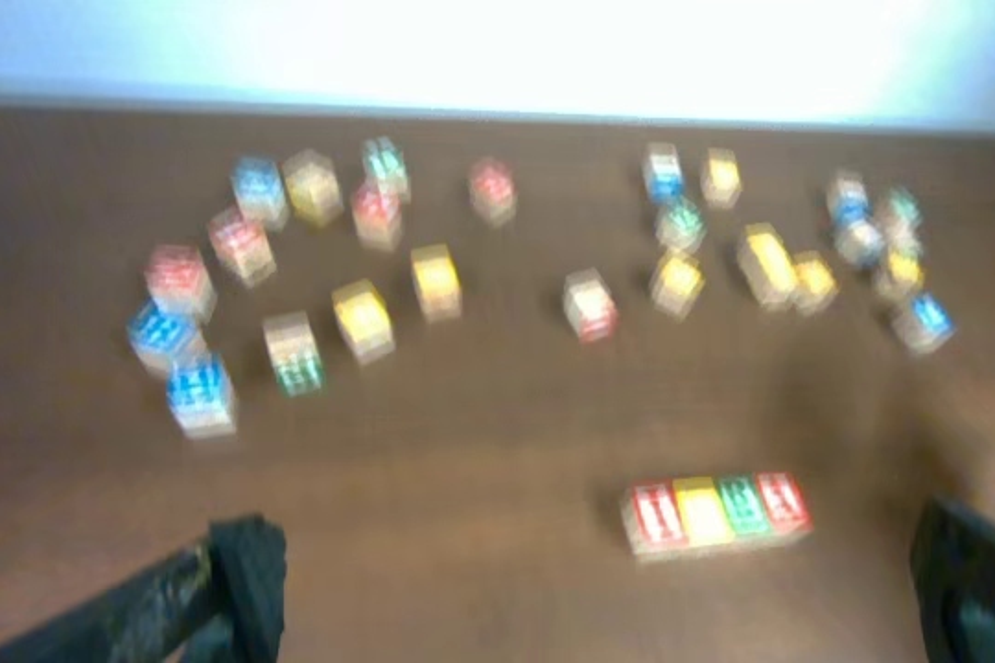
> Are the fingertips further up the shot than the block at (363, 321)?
No.
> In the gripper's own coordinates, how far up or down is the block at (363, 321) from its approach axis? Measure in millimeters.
116 mm down.
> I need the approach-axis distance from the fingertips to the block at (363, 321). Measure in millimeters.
~333 mm.
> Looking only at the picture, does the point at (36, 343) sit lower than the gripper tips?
No.
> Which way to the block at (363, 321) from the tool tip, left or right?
Left.
